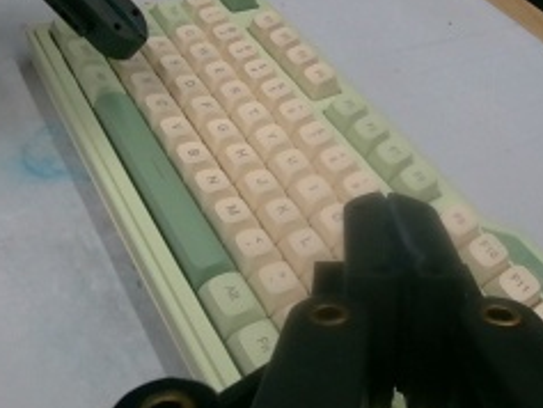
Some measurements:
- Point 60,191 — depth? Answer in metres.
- About 0.250m.
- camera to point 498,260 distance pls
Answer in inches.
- About 7.7in.
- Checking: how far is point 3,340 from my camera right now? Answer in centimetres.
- 19.9cm, roughly.
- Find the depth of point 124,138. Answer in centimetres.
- Close to 23.8cm.
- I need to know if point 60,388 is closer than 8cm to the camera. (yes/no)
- No.
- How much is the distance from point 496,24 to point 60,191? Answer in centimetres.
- Somewhere around 38.3cm.
